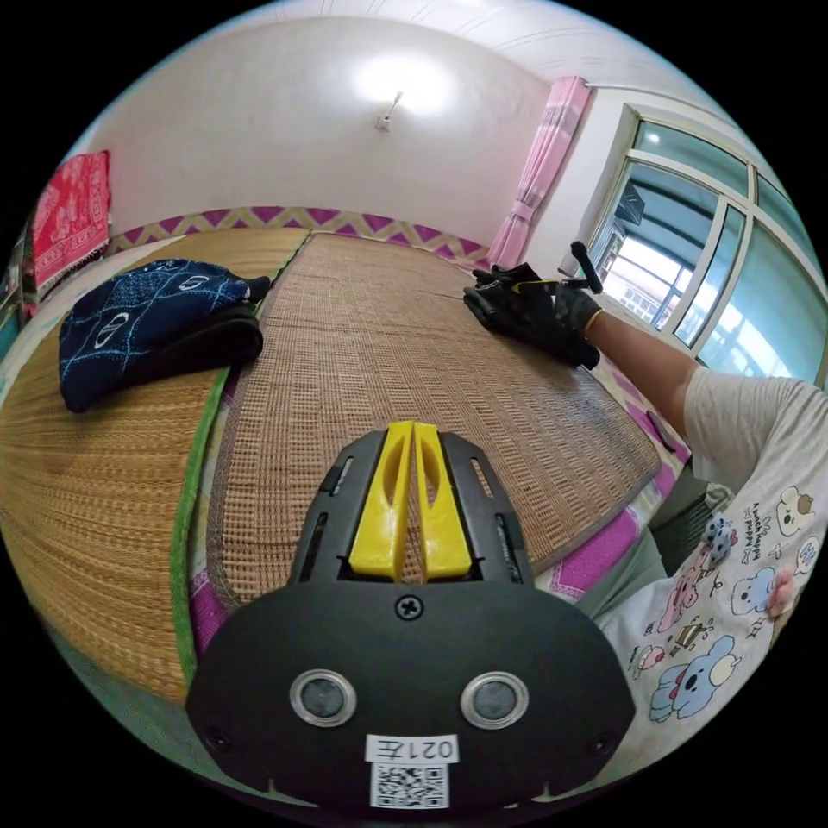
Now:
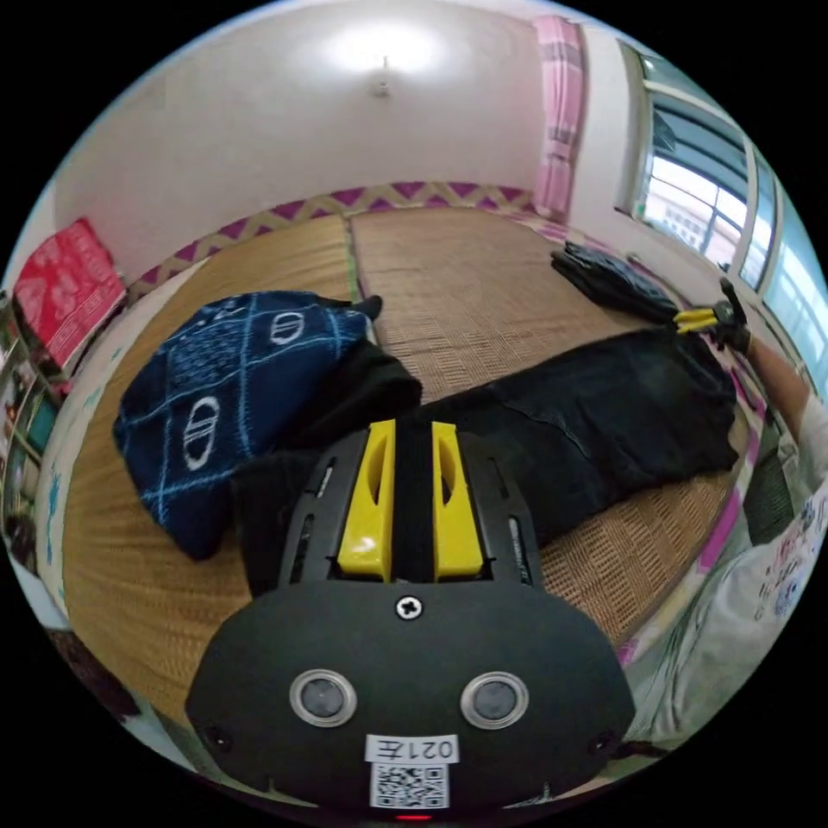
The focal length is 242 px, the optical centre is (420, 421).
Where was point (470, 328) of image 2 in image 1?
[342, 320]
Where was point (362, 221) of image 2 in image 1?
[323, 239]
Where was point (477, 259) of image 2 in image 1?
[393, 282]
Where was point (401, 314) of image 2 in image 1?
[292, 302]
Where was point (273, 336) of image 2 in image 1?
[181, 285]
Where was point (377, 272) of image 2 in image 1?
[300, 274]
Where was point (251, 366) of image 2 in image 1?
[157, 299]
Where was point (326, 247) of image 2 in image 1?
[277, 250]
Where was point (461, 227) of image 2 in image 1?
[403, 261]
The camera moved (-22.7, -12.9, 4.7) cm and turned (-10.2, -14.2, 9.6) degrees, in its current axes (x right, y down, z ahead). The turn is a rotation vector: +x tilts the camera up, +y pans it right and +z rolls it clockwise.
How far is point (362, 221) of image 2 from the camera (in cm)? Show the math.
In image 1: (323, 239)
Lens distortion: too large to triangulate
Depth by eye ≈ 131.3 cm
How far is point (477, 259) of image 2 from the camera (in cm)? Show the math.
In image 1: (393, 282)
Lens distortion: too large to triangulate
Depth by eye ≈ 80.7 cm
